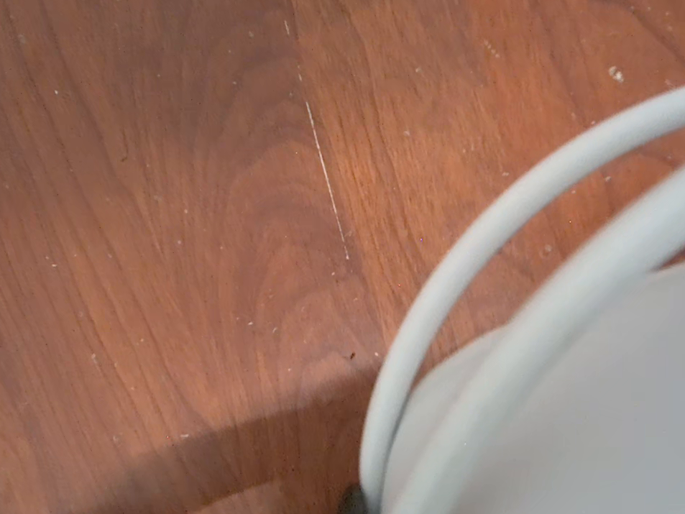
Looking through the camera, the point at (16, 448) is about 0.199 m away.
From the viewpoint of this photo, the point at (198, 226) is 0.176 m away.
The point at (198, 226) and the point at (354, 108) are 0.067 m apart.
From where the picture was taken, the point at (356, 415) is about 0.186 m away.
